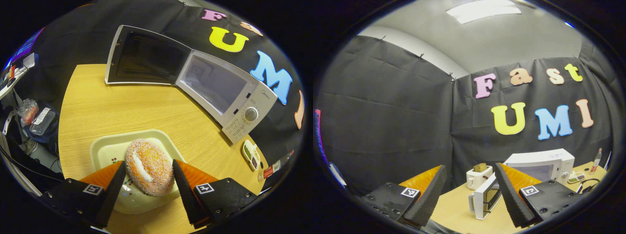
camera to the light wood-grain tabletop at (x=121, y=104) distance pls About 26.8 centimeters from the camera.
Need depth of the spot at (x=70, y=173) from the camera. The depth is 9.6 centimeters.
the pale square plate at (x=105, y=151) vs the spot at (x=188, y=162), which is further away The spot at (x=188, y=162) is the more distant one.
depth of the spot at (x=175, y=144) Somewhere near 21.7 centimeters.
